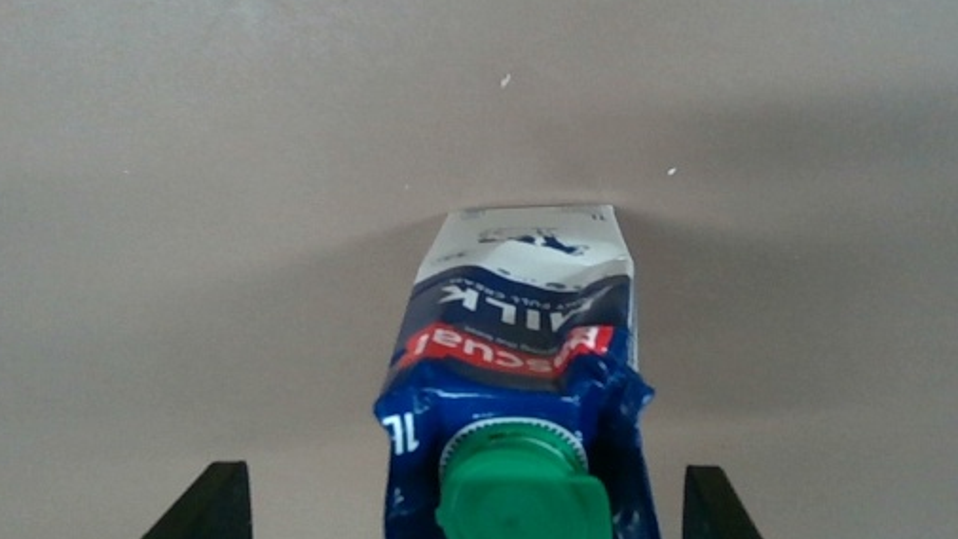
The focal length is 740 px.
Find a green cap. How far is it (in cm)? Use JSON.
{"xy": [526, 515], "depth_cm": 14.2}
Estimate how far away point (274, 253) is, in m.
0.345
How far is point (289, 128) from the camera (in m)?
0.331
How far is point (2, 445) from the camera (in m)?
0.370
